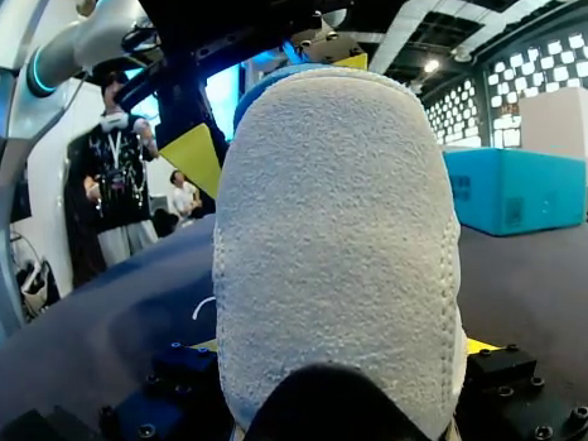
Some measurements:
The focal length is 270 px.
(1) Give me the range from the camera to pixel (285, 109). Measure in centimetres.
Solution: 6.3 cm
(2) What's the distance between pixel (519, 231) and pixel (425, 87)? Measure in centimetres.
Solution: 793.4 cm
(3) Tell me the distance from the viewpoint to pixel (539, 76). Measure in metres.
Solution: 3.107 m
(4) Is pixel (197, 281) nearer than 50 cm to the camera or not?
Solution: Yes
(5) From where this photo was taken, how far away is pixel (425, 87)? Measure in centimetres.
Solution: 635.3 cm
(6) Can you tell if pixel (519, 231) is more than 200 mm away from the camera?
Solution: Yes
